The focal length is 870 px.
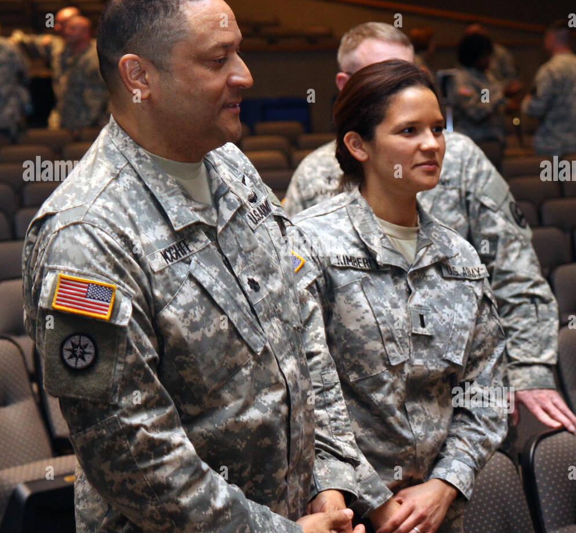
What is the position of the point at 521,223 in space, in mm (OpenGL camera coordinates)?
(550, 103, -2049)

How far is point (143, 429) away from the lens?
1.02 metres

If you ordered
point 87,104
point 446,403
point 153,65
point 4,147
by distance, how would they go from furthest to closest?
point 87,104 → point 4,147 → point 446,403 → point 153,65

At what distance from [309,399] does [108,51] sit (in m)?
0.55

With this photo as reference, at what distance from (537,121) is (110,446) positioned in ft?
28.7

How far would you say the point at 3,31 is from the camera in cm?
1017

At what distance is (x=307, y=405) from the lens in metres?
1.23

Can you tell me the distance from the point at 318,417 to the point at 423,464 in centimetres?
26

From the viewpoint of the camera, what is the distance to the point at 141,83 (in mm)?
1127

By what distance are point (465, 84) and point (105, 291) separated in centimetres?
524

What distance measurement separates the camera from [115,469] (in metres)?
1.03

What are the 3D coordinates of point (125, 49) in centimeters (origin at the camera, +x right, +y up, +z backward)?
(-21, 28, -113)

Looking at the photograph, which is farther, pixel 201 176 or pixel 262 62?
pixel 262 62

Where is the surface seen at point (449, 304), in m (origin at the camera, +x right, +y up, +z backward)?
(0.28, -0.07, -1.52)

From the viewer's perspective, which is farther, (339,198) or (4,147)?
(4,147)

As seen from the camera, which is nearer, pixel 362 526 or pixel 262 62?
pixel 362 526

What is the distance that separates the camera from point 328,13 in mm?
11215

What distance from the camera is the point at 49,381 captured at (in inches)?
39.6

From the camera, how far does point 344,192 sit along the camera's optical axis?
171cm

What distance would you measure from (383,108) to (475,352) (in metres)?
0.47

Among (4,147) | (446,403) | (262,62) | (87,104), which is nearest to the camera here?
(446,403)

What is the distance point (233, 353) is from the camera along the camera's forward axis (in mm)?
1125

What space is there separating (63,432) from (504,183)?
1.42 m
